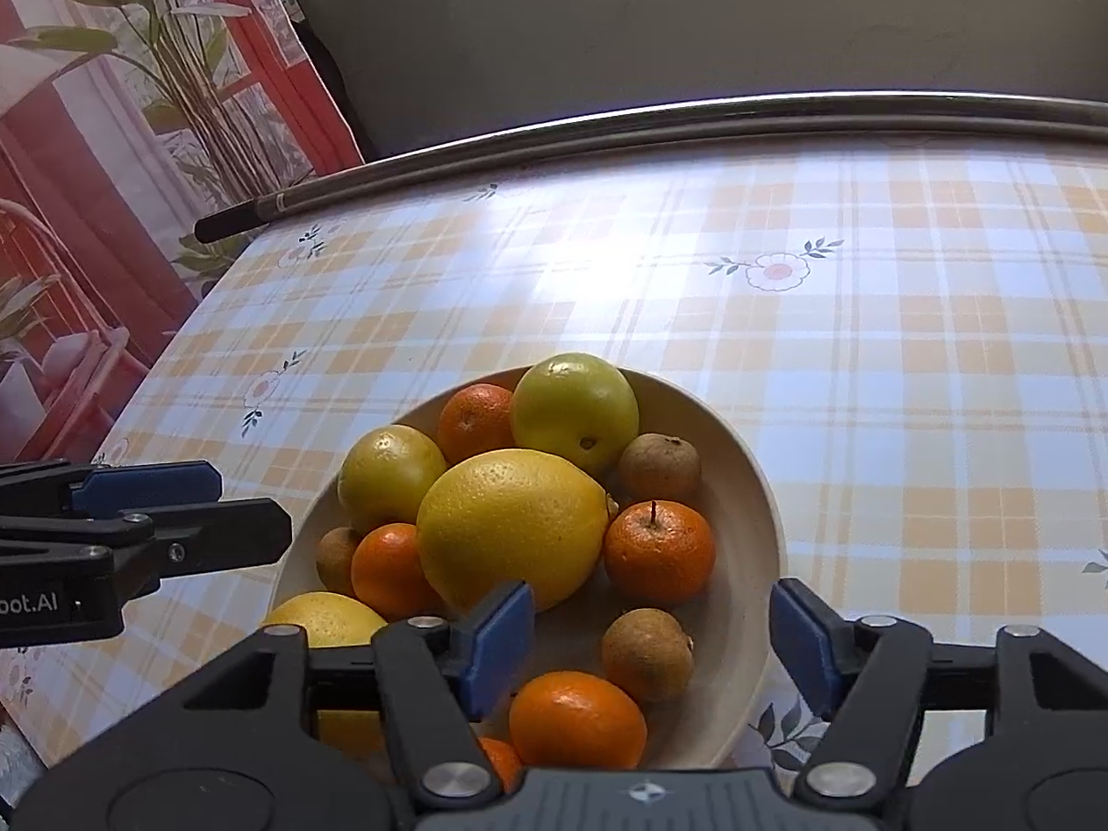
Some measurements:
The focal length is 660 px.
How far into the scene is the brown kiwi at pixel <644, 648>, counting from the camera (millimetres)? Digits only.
176
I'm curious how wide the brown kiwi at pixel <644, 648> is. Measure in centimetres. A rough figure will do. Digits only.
3
